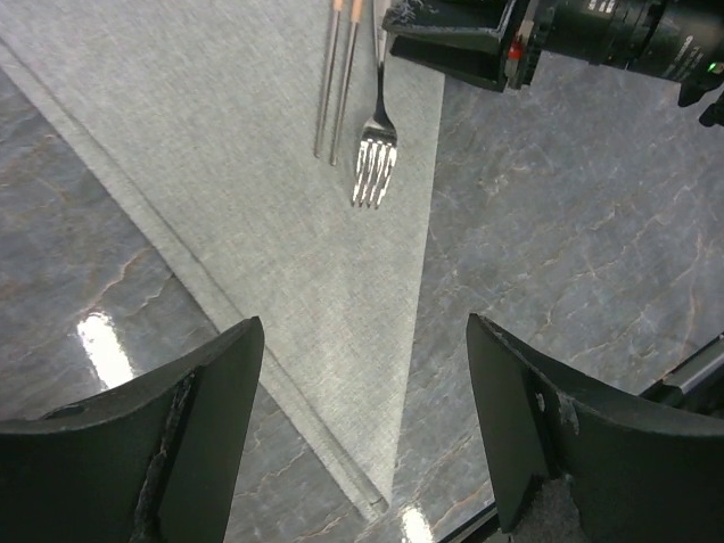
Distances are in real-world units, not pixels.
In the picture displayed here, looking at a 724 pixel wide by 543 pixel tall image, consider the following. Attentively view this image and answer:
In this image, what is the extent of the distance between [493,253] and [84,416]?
0.335 metres

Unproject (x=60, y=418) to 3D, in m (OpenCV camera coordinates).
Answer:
(-0.048, 0.023, 0.071)

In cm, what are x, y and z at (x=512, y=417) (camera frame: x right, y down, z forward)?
(3.5, 3.4, 10.2)

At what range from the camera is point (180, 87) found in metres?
0.273

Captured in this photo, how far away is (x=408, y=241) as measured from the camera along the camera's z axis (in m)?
0.330

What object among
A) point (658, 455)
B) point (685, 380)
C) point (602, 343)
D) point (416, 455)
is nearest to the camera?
point (658, 455)

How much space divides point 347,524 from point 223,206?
0.238 m

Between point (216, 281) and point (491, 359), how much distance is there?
20.6 centimetres

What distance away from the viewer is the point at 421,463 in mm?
342

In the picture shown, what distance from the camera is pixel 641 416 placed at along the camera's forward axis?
68 millimetres

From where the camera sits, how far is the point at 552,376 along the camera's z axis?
0.300 ft

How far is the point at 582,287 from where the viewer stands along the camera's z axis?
407 millimetres

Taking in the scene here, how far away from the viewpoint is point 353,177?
1.043 feet

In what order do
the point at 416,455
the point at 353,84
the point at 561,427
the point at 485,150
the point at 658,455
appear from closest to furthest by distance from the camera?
the point at 658,455 < the point at 561,427 < the point at 353,84 < the point at 416,455 < the point at 485,150

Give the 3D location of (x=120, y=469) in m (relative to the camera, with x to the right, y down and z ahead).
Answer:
(-0.036, 0.029, 0.066)

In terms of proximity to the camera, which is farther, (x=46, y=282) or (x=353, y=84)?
(x=353, y=84)

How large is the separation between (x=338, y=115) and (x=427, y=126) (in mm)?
70

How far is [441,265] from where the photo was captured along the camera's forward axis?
13.70 inches

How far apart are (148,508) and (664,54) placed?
12.85 inches

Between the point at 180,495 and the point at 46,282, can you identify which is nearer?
the point at 180,495

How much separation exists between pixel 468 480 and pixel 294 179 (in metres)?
0.273

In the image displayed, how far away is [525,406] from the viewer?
0.308 ft

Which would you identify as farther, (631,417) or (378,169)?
(378,169)
